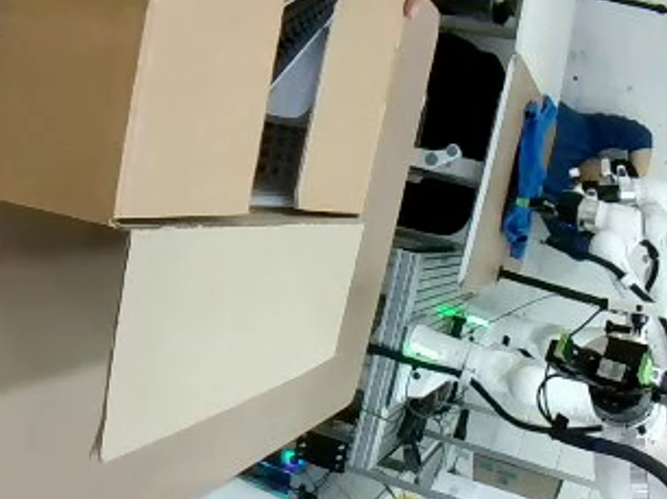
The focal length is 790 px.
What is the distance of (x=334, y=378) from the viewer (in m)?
1.059

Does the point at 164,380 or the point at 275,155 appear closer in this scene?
the point at 164,380

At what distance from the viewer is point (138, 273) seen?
37.8 centimetres

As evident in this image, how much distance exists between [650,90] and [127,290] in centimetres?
332.0

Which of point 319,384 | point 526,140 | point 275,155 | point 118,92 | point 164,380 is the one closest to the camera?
point 118,92

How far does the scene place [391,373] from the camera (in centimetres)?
204.6

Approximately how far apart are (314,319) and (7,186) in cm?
29.6

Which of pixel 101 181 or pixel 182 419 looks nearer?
pixel 101 181

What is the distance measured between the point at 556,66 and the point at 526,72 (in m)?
0.613

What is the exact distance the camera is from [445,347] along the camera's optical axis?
2.187 metres

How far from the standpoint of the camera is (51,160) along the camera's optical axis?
37.2 cm

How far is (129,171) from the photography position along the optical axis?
1.174ft

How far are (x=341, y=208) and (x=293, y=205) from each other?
0.075m

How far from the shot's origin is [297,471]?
92.97 inches

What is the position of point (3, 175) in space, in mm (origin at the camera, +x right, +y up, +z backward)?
(-169, 42, -384)

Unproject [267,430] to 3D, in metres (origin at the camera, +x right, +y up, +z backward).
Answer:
(-0.074, -0.204, -0.877)

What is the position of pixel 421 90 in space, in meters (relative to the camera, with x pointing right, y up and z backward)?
(0.129, 0.232, -1.131)

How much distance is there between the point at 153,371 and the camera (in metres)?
0.414

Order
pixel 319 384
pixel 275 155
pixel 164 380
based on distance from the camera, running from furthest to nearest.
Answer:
pixel 319 384, pixel 275 155, pixel 164 380

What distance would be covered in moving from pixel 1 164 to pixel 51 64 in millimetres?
60

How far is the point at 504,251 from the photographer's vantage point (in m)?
2.323

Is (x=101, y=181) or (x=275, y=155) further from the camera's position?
(x=275, y=155)

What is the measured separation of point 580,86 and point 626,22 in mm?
359
